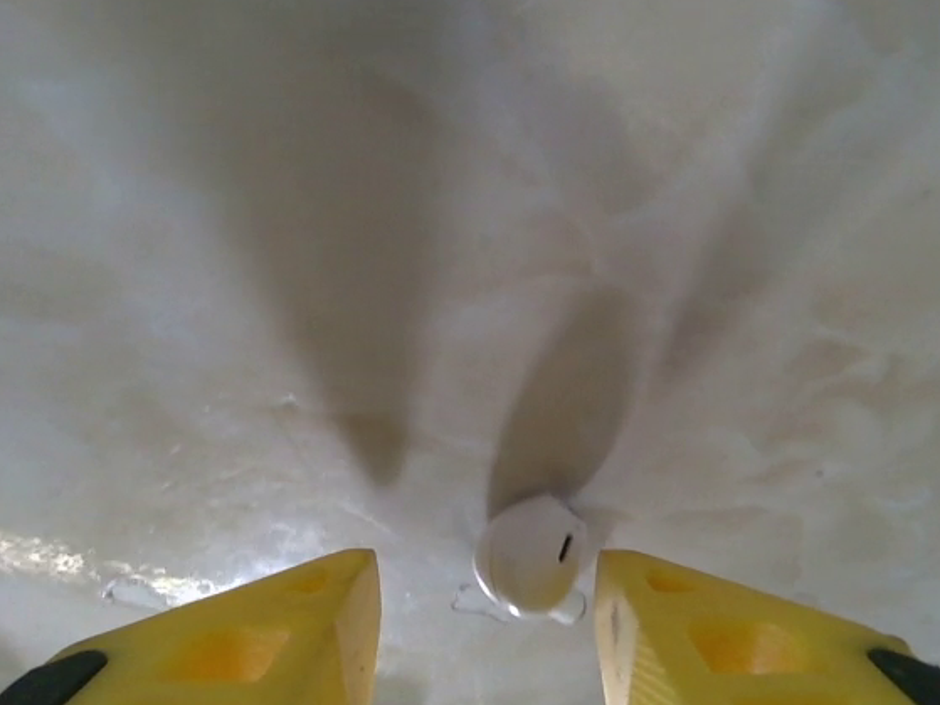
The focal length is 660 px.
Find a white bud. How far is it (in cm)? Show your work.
Position in the image: (532, 556)
Endpoints: (506, 603), (558, 499)
Size in the image = sqrt((558 - 506)**2 + (603 - 499)**2) = 116 px
Actual size ~ 1.6 cm
Depth = focal length * actual size / size in the image = 660 * 1.6 / 116 = 9.1 cm
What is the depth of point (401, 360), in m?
0.07
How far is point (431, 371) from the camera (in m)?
0.08
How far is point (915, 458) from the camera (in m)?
0.10
